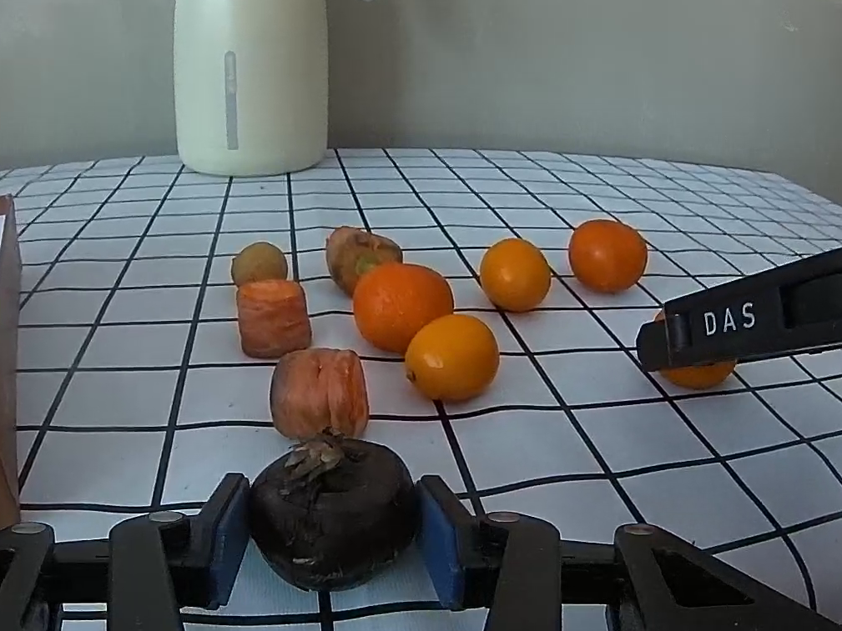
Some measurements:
Operator: Considering the gripper fingers open to 8 cm, is the dark round fruit at <327, 530> too wide to fit between them?
Robot: no
Operator: The spot occupied by the dark round fruit at <327, 530> is where the cream thermos jug at <249, 26> needs to end up; what move in the camera's left/right, up/down and forward/back directions gets it there? Measure in cm. Round it.
Robot: right by 7, then down by 29, then back by 31
